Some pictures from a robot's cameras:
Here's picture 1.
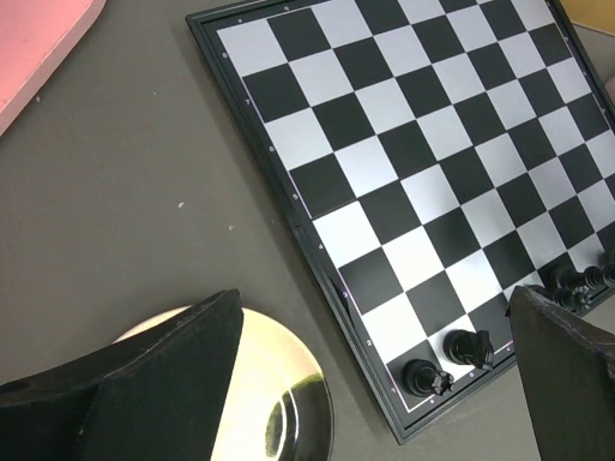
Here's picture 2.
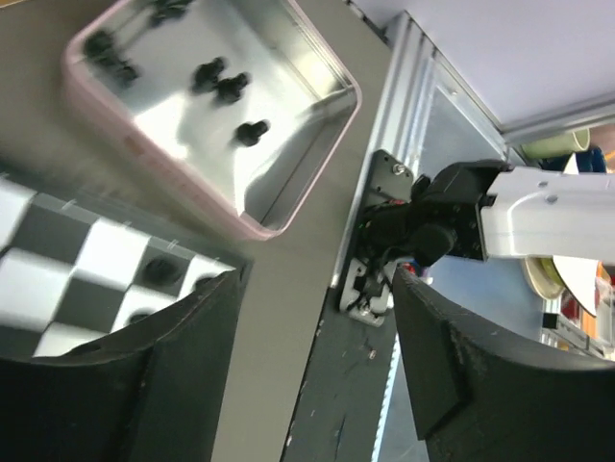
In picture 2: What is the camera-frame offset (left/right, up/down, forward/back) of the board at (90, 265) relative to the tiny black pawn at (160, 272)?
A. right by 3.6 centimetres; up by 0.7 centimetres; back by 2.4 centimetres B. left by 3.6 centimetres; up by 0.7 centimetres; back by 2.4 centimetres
B

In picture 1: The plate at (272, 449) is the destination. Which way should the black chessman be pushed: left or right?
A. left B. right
A

